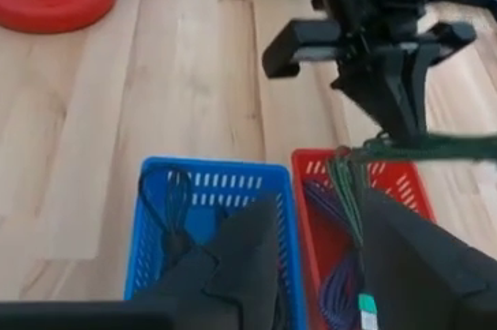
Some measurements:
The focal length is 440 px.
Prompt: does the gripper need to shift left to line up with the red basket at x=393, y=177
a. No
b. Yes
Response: a.

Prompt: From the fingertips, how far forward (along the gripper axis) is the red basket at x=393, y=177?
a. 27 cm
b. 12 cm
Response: a.

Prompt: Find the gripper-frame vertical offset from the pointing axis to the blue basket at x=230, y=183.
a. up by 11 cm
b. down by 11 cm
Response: b.

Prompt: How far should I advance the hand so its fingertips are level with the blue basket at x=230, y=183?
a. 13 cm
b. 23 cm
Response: b.

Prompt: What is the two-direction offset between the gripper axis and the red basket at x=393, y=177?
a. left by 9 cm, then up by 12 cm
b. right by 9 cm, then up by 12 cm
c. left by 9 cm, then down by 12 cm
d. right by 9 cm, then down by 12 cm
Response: d.

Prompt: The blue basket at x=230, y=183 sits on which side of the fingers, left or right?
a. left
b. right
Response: a.

